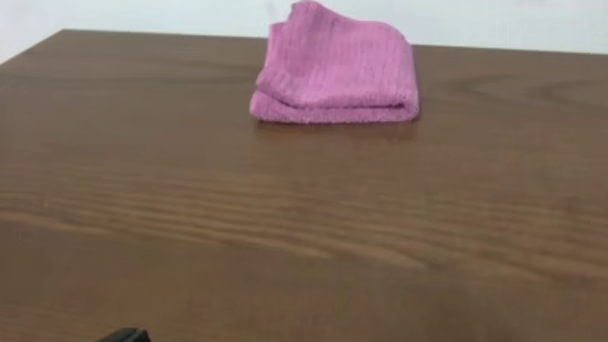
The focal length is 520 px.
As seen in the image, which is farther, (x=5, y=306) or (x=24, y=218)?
(x=24, y=218)

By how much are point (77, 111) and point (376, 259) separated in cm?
36.2

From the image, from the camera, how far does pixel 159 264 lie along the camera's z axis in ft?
1.16

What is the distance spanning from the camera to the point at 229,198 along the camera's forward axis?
0.40 metres

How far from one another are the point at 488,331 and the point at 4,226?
344 mm

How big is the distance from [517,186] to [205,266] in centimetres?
22.9

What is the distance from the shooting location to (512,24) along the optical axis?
1.943 ft

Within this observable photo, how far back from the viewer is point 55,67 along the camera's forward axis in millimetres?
650

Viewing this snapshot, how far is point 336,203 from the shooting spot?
383 millimetres

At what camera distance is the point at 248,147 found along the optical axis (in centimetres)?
45.9

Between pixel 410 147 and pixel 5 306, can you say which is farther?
pixel 410 147

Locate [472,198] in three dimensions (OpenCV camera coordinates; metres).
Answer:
(0.124, 0.021, 0.367)

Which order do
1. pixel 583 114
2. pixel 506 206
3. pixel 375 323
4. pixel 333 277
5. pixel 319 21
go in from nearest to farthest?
pixel 375 323, pixel 333 277, pixel 506 206, pixel 583 114, pixel 319 21

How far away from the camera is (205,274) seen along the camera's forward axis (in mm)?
342

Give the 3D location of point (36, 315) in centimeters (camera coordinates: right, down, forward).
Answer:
(-15.5, 8.5, 33.3)

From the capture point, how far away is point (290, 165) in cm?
43.1

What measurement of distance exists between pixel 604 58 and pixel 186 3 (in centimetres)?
52.9

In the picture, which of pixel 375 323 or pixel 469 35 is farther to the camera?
pixel 469 35

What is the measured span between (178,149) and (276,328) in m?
0.22

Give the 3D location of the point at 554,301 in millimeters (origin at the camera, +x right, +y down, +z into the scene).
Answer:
(146, 76, 284)

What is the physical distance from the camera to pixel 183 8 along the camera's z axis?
2.387ft

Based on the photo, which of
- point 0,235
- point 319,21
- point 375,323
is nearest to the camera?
point 375,323

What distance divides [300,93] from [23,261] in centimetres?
24.5
